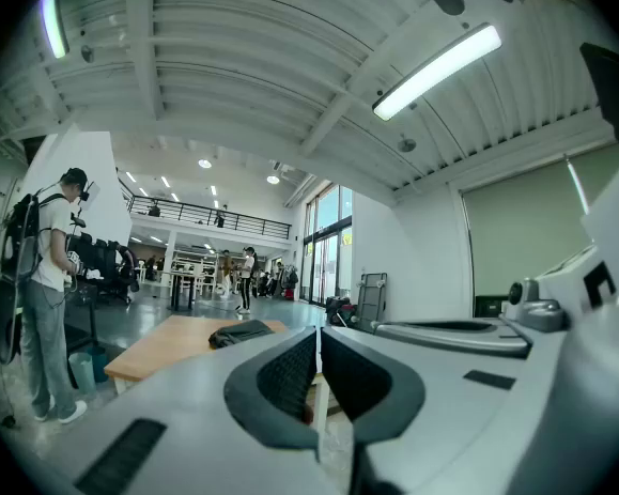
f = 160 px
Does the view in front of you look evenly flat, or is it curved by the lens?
It is curved by a wide-angle lens, with dark rounded corners.
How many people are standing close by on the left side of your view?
One person
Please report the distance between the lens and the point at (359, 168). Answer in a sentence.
From the viewpoint of this photo, the point at (359, 168) is 2.37 m away.
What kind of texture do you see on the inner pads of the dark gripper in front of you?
A fine mesh-like pattern
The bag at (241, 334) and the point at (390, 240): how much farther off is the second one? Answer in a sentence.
The point at (390, 240) is farther from the camera than the bag at (241, 334) by 2.01 m.
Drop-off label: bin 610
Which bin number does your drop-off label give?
The label gives bin 610.
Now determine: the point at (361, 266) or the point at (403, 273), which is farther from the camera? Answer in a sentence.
When the point at (361, 266) and the point at (403, 273) are compared by camera distance, the farther is the point at (361, 266).
